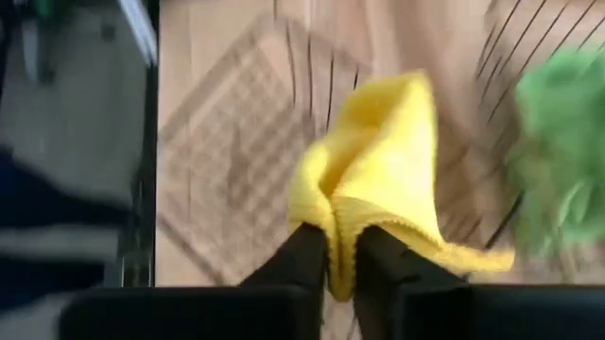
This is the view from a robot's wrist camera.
Which is nearer to the camera, would you say: the yellow towel at (342, 222) or the spot at pixel (233, 32)? Answer in a sentence.
Of the yellow towel at (342, 222) and the spot at pixel (233, 32), nearest the camera position is the yellow towel at (342, 222).
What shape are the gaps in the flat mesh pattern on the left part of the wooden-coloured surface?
Small diamonds or squares
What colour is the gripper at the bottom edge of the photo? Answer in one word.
Black
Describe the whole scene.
A dark gripper at the bottom of the view is by a crumpled yellow cloth, over a light brown surface with wire racks or mesh on it. A green cloth lies on the right, and a grey floor with dark blurry shapes is visible on the left. The picture is quite blurry.
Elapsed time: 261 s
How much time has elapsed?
The elapsed time is 261 seconds.
